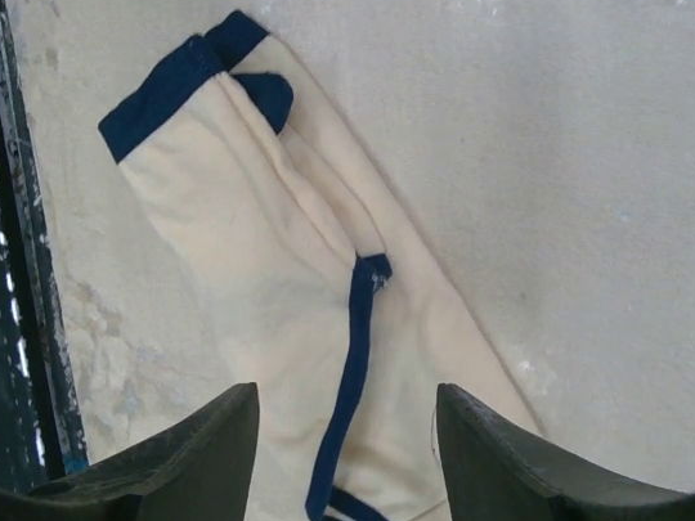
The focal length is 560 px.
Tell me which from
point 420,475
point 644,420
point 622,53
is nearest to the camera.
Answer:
point 622,53

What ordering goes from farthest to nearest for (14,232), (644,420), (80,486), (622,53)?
(14,232)
(644,420)
(622,53)
(80,486)

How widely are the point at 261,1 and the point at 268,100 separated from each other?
39mm

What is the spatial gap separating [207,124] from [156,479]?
153mm

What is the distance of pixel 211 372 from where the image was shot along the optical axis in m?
0.24

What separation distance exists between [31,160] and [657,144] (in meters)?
0.25

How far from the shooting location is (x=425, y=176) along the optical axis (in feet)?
0.68

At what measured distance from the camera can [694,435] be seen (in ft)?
0.66

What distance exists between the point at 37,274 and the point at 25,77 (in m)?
0.09

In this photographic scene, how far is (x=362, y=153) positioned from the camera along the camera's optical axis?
212 mm

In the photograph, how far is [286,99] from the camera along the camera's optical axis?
20.8cm

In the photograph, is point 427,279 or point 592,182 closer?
point 592,182

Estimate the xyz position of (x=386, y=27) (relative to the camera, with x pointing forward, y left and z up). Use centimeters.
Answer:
(20.1, -1.4, 8.4)

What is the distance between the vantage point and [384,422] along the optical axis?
229 millimetres

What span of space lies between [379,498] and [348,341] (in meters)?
0.07

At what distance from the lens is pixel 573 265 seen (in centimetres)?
20.1

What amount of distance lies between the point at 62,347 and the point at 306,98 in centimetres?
16.4

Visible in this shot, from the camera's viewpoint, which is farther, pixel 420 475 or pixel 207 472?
pixel 420 475

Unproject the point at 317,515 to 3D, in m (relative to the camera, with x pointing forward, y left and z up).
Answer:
(0.229, 0.012, -0.104)

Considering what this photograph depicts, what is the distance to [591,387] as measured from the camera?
0.681ft

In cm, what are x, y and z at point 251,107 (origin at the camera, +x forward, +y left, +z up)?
(20.0, 3.4, 5.5)

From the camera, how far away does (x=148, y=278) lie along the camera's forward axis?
244 mm

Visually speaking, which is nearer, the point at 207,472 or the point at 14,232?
the point at 207,472
